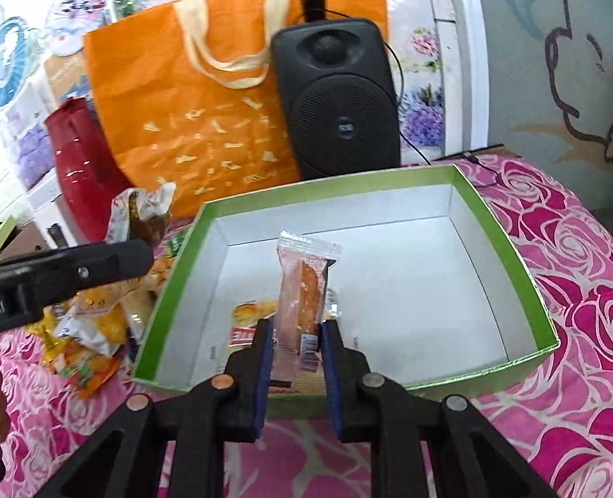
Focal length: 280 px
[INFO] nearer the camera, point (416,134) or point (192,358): Point (192,358).
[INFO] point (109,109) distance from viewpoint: 26.3 cm.
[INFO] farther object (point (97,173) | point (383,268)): Point (97,173).
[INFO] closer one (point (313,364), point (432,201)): Point (313,364).
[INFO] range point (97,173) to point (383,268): 41.8 cm.
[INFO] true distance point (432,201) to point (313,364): 24.0 cm.
